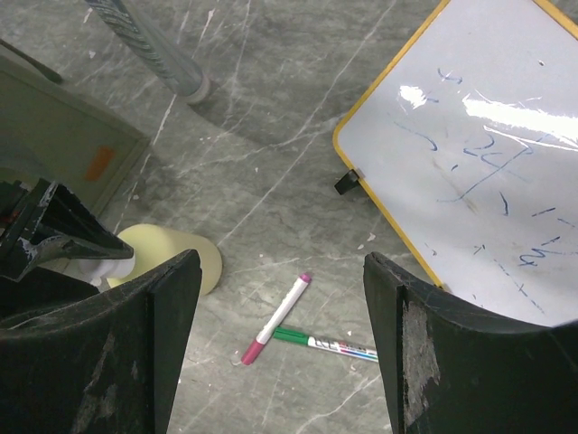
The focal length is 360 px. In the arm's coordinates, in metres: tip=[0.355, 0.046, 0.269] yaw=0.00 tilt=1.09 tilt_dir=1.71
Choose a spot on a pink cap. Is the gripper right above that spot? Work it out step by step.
Pink cap: pixel (256, 347)
Spot straight below the gripper: (353, 273)
Offset right in the image: about -0.110 m
Offset up in the image: about -0.082 m
Image right, in the arm's axes = (cos(yaw), sin(yaw)) = (cos(0.00), sin(0.00)) = (1.000, 0.000)
Image up, in the arm's axes = (-sin(yaw), cos(yaw)) = (0.000, 1.000)
Move = offset right * image right + offset up * image up = -0.110 * (1.000, 0.000) + (-0.082) * (0.000, 1.000) = (-0.110, -0.082) m
Target = tip + move = (0.355, 0.046) + (-0.110, -0.082) = (0.245, -0.036) m
Distance to move = sqrt((-0.110)^2 + (-0.082)^2) = 0.137 m
Lined up (within 0.02 m)? 0.137 >= 0.02, so no
